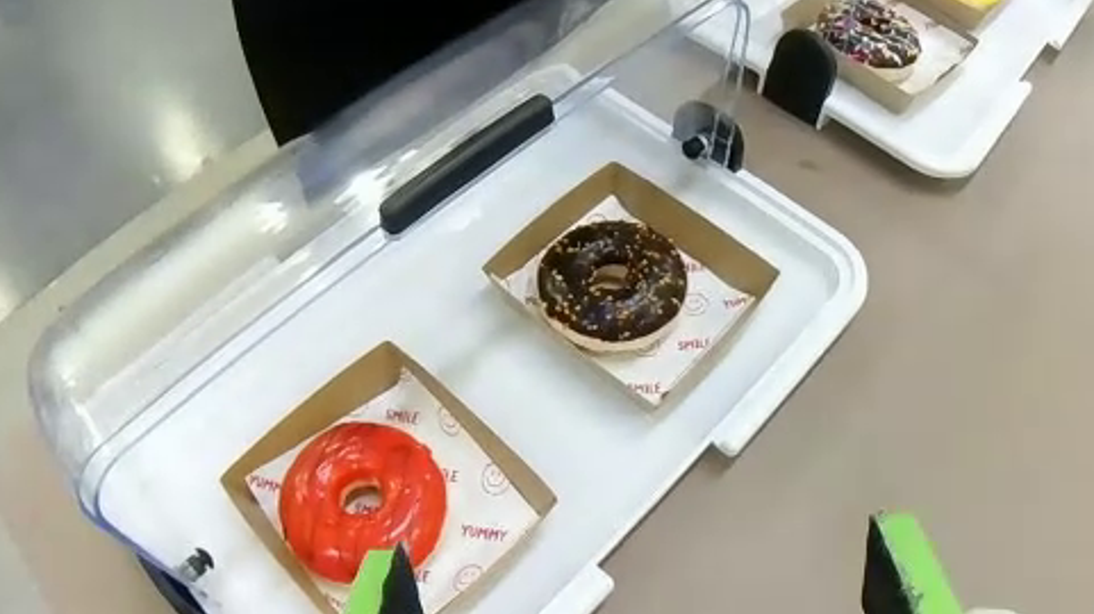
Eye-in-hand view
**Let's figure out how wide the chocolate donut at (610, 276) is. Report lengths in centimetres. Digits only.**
9.0

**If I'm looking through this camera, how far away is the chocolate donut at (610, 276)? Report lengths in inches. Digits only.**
20.0

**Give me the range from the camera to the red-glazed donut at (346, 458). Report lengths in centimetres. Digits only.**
41.9

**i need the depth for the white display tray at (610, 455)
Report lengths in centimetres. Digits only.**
46.9

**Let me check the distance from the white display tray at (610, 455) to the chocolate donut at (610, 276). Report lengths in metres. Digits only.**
0.111

